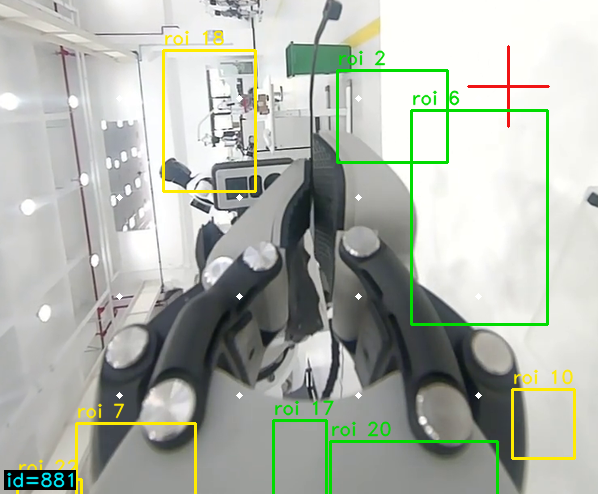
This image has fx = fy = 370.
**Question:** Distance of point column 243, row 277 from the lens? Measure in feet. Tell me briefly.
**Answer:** About 0.3 ft from the camera.

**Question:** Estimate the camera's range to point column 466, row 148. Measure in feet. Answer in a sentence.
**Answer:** Its depth is about 0.9 ft.

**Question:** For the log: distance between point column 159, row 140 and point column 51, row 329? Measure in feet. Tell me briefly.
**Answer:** About 10.5 ft, straight-line.

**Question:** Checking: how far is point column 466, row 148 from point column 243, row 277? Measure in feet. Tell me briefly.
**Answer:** 0.8 ft or so.

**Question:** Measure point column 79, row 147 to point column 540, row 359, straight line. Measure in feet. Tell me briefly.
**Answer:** Best guess: 23.6 ft.

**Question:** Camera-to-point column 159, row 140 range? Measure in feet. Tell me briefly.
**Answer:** 20.4 ft from the camera.

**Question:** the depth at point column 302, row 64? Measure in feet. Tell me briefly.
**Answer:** About 7.3 ft.

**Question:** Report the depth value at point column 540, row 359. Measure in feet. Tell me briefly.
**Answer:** Looks like 0.8 ft.

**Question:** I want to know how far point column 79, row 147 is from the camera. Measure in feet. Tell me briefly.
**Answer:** Estimated at 19.7 ft.

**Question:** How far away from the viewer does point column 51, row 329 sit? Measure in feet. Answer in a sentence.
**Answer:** I'd say 18.6 ft.

